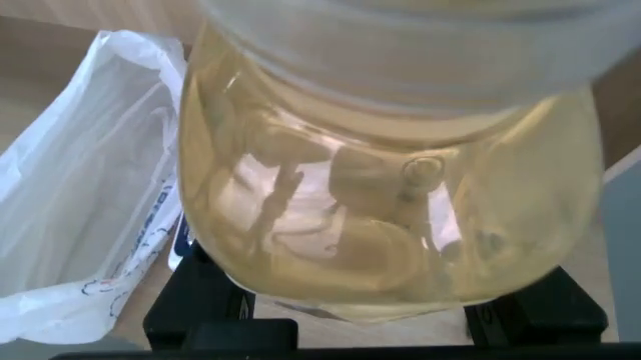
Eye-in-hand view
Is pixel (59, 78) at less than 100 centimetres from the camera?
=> yes
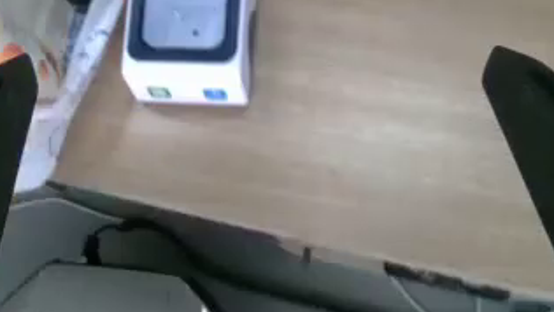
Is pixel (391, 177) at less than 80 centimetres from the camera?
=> yes
